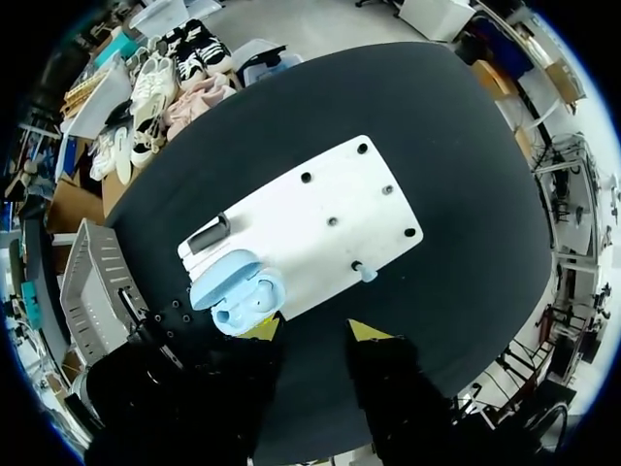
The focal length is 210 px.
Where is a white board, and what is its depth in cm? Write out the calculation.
Location: (281, 222)
Opposite edges: (267, 184), (331, 296)
Size in the image = sqrt((331 - 267)^2 + (296 - 184)^2) = 129 px
Real size: about 15.8 cm
Distance = focal length * real size / size in the image = 210 * 15.8 / 129 = 25.7 cm
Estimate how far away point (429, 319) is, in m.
0.259
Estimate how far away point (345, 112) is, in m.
0.241
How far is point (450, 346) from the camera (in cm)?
26.3
